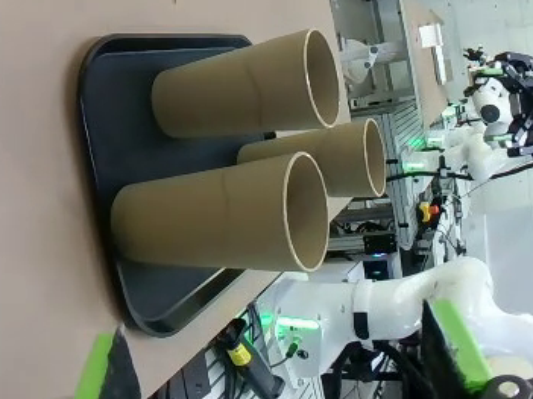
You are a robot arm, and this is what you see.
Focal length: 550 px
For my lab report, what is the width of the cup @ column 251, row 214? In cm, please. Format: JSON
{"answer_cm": 7.0}
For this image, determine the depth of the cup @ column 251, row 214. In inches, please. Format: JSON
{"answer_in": 14.3}
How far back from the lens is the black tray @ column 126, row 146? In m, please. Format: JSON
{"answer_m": 0.457}
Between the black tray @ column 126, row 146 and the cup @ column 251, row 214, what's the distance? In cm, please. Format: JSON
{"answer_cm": 15.2}
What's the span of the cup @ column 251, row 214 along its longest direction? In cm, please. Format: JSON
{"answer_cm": 16.9}
